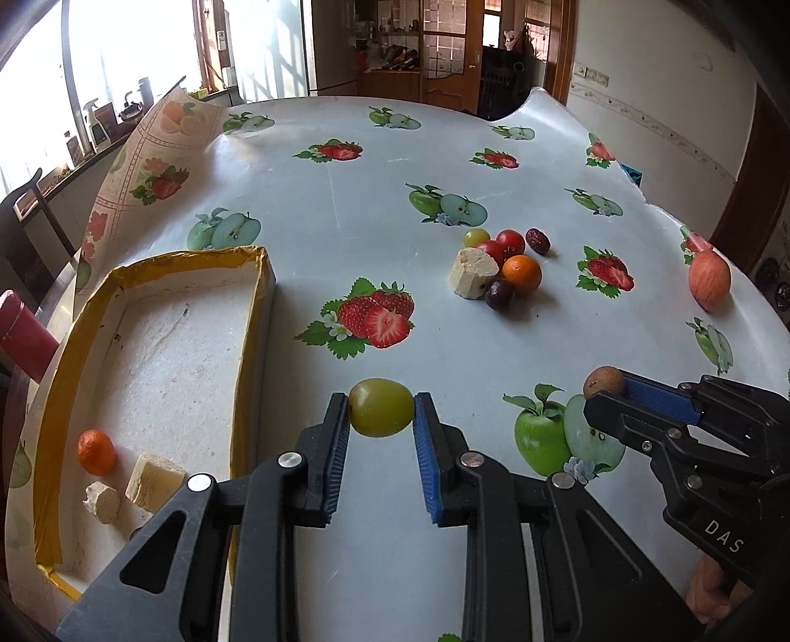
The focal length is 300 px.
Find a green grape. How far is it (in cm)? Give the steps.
Pixel: (380, 407)
Opposite edges: (349, 407), (414, 407)
Span in pixels = 414 − 349 = 65 px
Actual span ≈ 2.5 cm
Distance = focal length × actual span / span in pixels = 300 × 2.5 / 65 = 11.5 cm
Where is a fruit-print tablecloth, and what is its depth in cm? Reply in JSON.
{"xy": [395, 173], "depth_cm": 34.7}
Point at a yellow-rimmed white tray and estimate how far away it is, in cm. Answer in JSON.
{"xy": [147, 345], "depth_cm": 21.3}
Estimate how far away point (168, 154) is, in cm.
33.1
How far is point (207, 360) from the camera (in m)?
0.207
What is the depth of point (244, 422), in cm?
14.9
